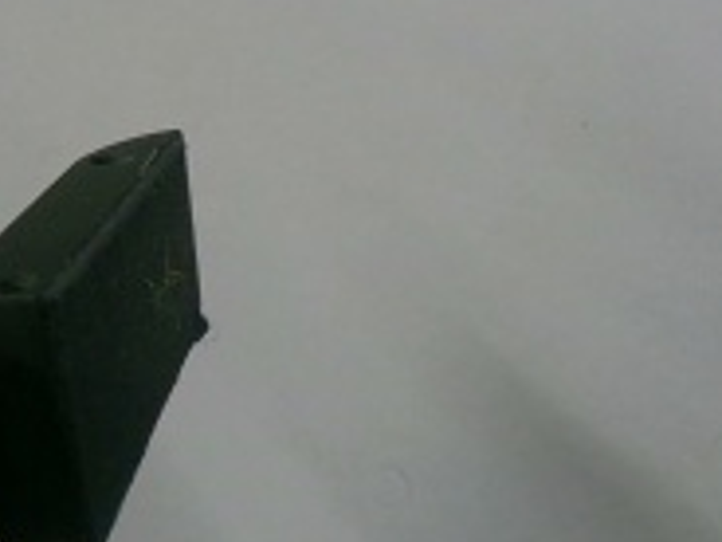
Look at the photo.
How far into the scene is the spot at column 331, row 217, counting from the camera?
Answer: Roughly 18.4 cm from the viewpoint.
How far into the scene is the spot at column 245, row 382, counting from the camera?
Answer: Roughly 16.5 cm from the viewpoint.
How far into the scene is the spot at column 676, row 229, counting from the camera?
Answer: Roughly 16.3 cm from the viewpoint.
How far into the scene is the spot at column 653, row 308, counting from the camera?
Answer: Roughly 15.5 cm from the viewpoint.
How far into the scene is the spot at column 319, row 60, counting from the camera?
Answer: Roughly 21.3 cm from the viewpoint.
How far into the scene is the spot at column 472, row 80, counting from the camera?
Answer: Roughly 19.9 cm from the viewpoint.
